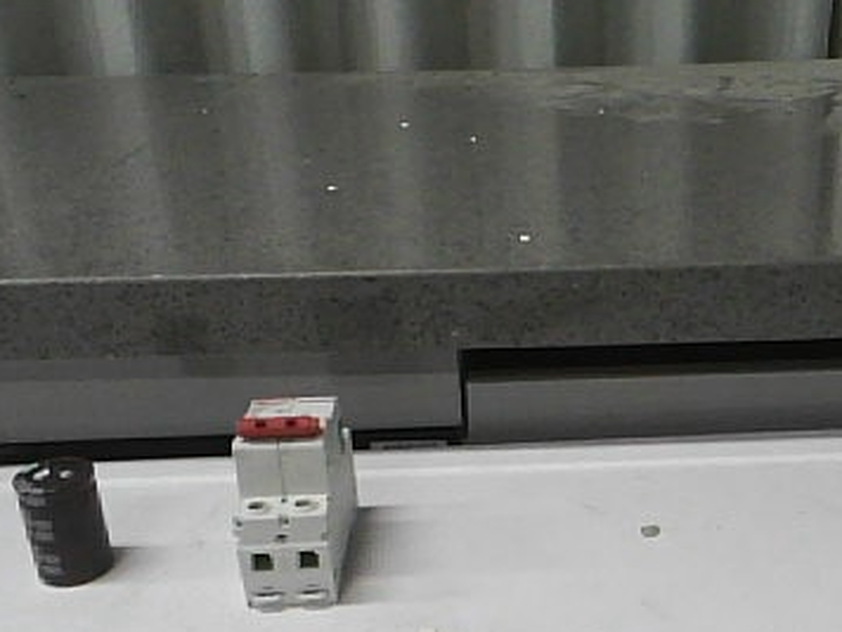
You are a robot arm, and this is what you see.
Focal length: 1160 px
Q: Because of the white breaker, which side of the frame is the risky lane, right or left?
A: Left
Q: If something struck the white breaker on its left as seen in the photo, would the white breaker move toward the middle or the edge of the frame?
A: The middle
Q: Which side of the image has the black cylinder at (55,491) in it, right or left?
A: Left
Q: Was the camera aimed too far left to have the black cylinder at (55,491) centred?
A: No
